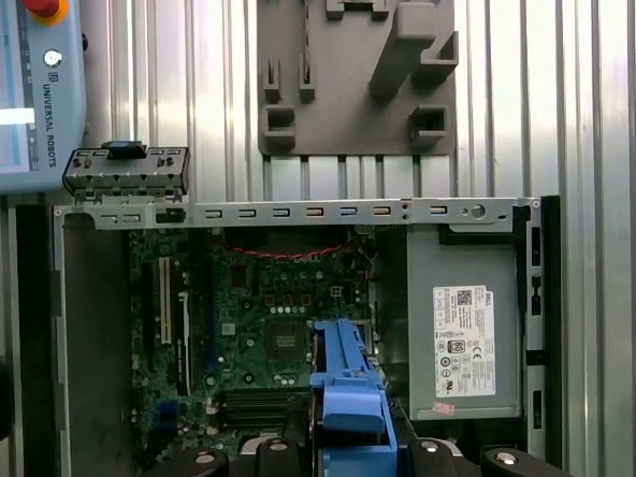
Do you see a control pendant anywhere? yes
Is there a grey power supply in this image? yes
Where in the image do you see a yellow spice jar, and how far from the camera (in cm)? This photo doesn't show any yellow spice jar.
